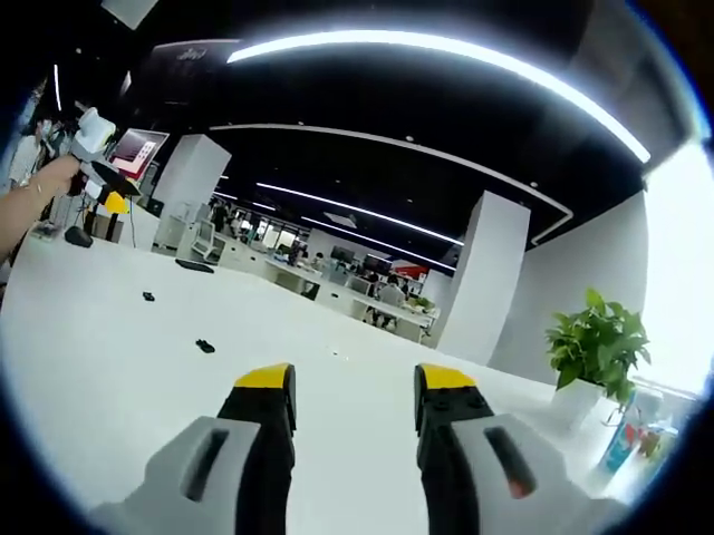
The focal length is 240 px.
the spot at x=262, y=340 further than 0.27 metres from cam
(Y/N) Y
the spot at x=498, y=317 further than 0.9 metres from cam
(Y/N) Y
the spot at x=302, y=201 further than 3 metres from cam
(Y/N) Y
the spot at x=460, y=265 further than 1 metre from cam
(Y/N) Y
